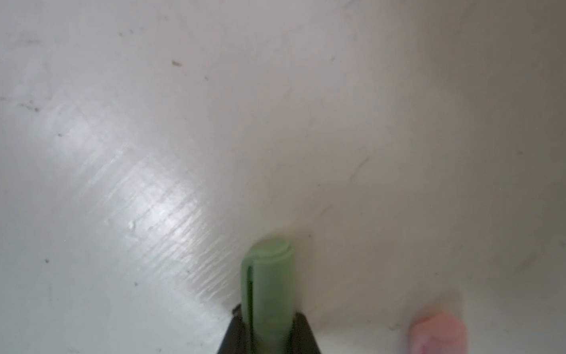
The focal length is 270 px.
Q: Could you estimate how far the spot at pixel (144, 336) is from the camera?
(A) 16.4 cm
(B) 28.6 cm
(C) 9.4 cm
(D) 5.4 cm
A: C
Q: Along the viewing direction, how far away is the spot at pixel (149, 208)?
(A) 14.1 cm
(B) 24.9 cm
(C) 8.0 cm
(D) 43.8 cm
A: C
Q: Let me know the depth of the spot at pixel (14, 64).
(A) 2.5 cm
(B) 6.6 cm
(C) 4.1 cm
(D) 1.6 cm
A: B
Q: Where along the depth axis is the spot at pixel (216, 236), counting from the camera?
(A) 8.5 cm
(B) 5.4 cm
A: A
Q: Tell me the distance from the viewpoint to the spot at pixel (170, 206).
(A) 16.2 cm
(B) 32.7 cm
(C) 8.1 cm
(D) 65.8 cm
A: C
